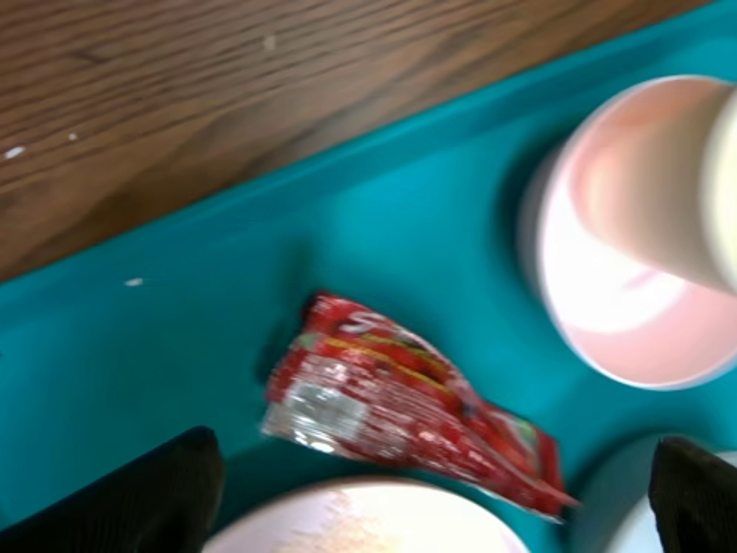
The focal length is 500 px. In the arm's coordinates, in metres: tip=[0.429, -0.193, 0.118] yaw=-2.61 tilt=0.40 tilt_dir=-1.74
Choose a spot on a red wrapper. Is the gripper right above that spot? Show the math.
Red wrapper: pixel (373, 400)
Where the gripper would land: (364, 322)
Error right in the image ~ 0.003 m
Error up in the image ~ -0.031 m
Image right, in the arm's axes = (cos(yaw), sin(yaw)) = (cos(-2.61), sin(-2.61)) = (-0.862, -0.507)
Image up, in the arm's axes = (-sin(yaw), cos(yaw)) = (0.507, -0.862)
Move = error right * image right + error up * image up = 0.003 * (-0.862, -0.507) + (-0.031) * (0.507, -0.862) = (-0.018, 0.025) m
Target = tip + move = (0.429, -0.193) + (-0.018, 0.025) = (0.411, -0.168) m
Distance to move = sqrt((-0.018)**2 + 0.025**2) = 0.031 m
Lined up (within 0.02 m)? 0.031 >= 0.02, so no
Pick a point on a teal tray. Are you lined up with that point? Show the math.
Teal tray: pixel (97, 363)
Where the gripper would land: (364, 322)
Error right in the image ~ -0.101 m
Error up in the image ~ -0.015 m
Image right, in the arm's axes = (cos(yaw), sin(yaw)) = (cos(-2.61), sin(-2.61)) = (-0.862, -0.507)
Image up, in the arm's axes = (-sin(yaw), cos(yaw)) = (0.507, -0.862)
Move = error right * image right + error up * image up = -0.101 * (-0.862, -0.507) + (-0.015) * (0.507, -0.862) = (0.079, 0.064) m
Target = tip + move = (0.429, -0.193) + (0.079, 0.064) = (0.508, -0.129) m
Distance to move = sqrt(0.079**2 + 0.064**2) = 0.102 m
Lined up (within 0.02 m)? 0.102 >= 0.02, so no
